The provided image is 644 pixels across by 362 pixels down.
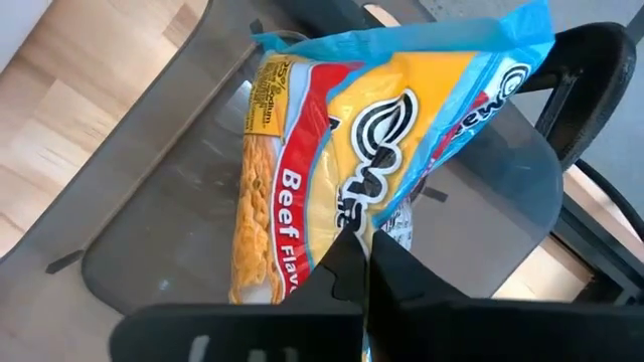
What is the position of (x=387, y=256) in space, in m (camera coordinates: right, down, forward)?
(0.015, 0.018, 0.079)

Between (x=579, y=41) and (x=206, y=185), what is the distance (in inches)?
7.96

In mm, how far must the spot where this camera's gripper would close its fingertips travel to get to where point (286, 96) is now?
55

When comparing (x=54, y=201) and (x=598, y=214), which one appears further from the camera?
(x=598, y=214)

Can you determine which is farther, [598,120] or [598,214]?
[598,214]

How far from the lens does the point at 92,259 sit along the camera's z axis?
0.168 meters

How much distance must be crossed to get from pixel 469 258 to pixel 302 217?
0.126 metres

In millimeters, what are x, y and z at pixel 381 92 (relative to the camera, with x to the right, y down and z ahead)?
(17, -27, 95)

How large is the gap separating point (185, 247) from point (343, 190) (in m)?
0.113

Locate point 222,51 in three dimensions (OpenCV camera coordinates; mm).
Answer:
(-51, -66, 162)

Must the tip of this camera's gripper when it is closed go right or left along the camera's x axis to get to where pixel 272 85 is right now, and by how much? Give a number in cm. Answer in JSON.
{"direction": "left", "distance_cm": 3.0}

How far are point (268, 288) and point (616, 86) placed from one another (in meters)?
0.170

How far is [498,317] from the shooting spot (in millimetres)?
34

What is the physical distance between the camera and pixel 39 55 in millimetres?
152

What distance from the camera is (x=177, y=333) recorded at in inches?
1.37

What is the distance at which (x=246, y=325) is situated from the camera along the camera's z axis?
0.112 feet

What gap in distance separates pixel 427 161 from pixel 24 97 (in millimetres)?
187

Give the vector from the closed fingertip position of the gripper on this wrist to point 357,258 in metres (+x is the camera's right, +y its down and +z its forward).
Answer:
(-0.003, 0.000, -0.031)

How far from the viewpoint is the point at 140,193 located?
166mm

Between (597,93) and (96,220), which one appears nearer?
(597,93)

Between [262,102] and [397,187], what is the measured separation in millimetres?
60

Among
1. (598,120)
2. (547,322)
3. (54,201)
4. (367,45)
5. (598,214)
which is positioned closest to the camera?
(547,322)

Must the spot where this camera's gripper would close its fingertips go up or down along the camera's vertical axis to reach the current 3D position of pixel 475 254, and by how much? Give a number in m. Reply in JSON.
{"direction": "down", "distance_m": 0.024}

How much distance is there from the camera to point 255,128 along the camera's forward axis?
0.122 m

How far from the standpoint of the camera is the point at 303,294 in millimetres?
61

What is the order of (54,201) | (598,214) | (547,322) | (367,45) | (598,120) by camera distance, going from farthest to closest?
1. (598,214)
2. (54,201)
3. (598,120)
4. (367,45)
5. (547,322)

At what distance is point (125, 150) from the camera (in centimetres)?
16.3
